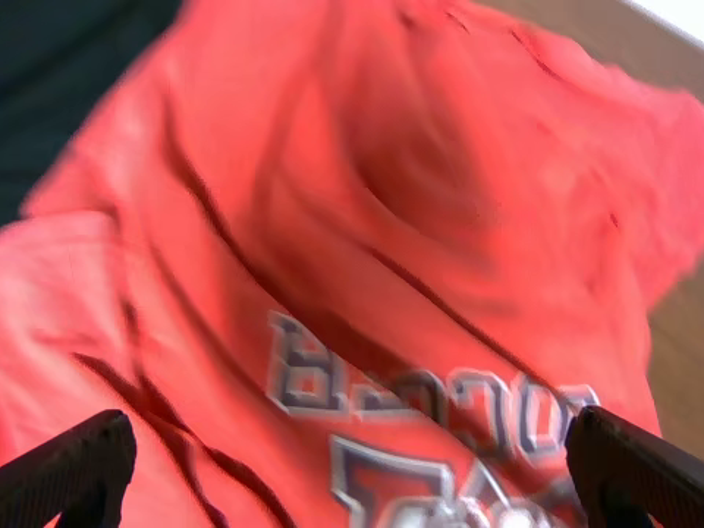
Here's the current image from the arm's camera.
Q1. Camera distance of the spot at pixel (656,276)?
A1. Somewhere near 32.4 centimeters.

Q2. How far back from the lens is the spot at pixel (565,144)?
A2. Its depth is about 33.5 centimeters.

Q3. Where along the depth axis is the spot at pixel (426,53), counting from the camera?
A3. It's 31.2 centimeters away.

Q4. dist the spot at pixel (660,342) to the spot at pixel (628,162)?
A4. It comes to 13.0 centimeters.

